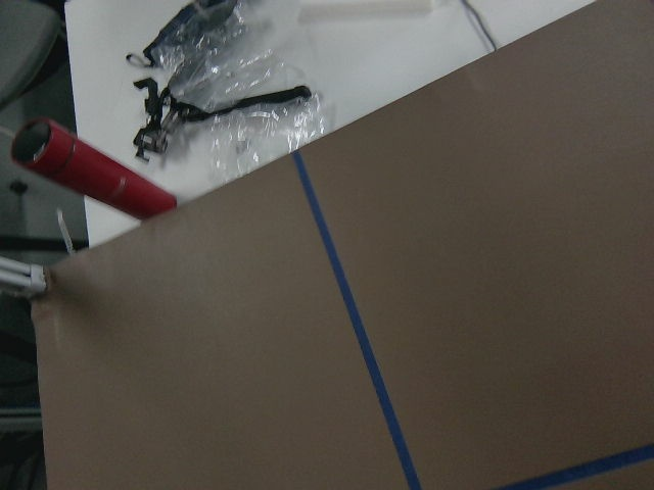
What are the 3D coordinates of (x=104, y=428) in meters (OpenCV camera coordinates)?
(-0.249, 0.202, 0.530)

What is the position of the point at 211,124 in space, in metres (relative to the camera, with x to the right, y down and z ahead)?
(-0.175, -0.186, 0.715)

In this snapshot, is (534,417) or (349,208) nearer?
(534,417)

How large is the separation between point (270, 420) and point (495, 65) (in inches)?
16.80

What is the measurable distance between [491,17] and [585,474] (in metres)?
0.551

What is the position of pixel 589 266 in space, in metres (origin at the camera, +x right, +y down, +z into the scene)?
(0.225, 0.017, 0.409)

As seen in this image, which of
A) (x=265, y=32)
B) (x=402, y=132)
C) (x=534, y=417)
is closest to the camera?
(x=534, y=417)

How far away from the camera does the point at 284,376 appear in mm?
476

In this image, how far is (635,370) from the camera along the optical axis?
0.376 metres

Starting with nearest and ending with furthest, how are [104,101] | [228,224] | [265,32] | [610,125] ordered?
1. [610,125]
2. [228,224]
3. [265,32]
4. [104,101]

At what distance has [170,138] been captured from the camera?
29.10 inches

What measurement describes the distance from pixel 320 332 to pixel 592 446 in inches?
9.83

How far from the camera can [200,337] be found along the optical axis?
52.2 centimetres

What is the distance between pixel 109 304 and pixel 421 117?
16.74 inches

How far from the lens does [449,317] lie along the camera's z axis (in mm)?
437

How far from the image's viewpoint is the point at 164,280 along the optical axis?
0.560m

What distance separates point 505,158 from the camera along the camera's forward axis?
0.461 metres

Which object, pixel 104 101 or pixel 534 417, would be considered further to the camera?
pixel 104 101

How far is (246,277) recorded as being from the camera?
522mm

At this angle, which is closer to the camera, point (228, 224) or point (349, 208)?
point (349, 208)

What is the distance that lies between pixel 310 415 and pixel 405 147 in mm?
288

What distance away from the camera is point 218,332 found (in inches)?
20.30

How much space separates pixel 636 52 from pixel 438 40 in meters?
0.264
